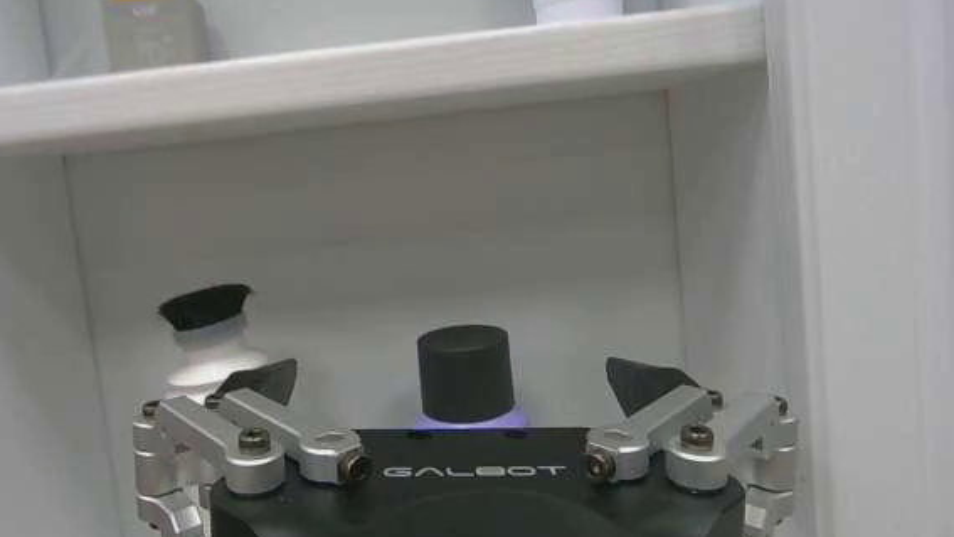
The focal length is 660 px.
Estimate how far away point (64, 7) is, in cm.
28.2
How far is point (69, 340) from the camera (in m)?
0.278
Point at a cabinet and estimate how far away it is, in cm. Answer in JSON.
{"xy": [333, 78], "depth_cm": 19.3}
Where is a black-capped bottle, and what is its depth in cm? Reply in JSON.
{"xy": [465, 371], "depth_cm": 22.5}
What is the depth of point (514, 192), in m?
0.290
